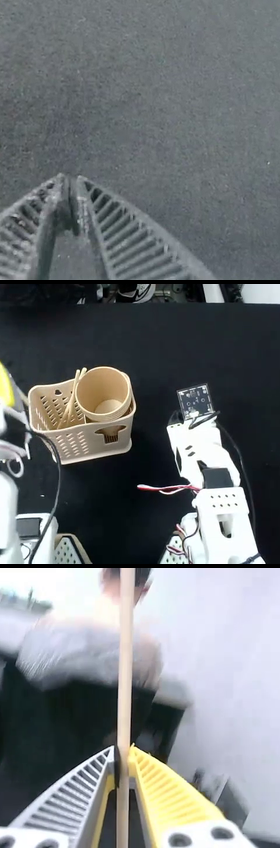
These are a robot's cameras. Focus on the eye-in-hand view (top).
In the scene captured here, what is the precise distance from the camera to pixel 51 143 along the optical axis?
0.216 meters

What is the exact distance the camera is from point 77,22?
0.853 feet

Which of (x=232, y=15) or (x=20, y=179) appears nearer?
(x=20, y=179)

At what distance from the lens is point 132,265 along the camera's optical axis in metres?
0.092

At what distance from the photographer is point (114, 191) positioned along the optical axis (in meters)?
0.213

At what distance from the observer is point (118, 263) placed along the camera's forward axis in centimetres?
9.3

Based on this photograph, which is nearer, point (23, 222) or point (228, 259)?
point (23, 222)

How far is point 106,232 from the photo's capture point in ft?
0.337

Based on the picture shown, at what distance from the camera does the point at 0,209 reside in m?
0.193

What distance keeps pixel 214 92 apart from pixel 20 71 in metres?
0.128

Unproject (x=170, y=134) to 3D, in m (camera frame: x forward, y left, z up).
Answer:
(0.238, -0.019, 0.004)

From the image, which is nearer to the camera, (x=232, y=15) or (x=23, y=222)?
(x=23, y=222)

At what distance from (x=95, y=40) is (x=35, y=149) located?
9.2cm

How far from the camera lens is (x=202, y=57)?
271 mm

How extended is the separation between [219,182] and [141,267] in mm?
148

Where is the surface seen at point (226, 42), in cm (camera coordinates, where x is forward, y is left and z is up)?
(28.2, -6.2, 7.0)

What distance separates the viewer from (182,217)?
8.50 inches

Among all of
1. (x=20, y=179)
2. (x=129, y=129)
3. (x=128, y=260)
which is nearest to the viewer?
(x=128, y=260)

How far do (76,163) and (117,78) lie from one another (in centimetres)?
6.6

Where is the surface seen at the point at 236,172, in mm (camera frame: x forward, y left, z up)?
(237, -58, -20)

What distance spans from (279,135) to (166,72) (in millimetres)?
83

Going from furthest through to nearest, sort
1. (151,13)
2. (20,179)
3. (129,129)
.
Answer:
(151,13), (129,129), (20,179)

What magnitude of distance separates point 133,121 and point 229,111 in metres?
0.066
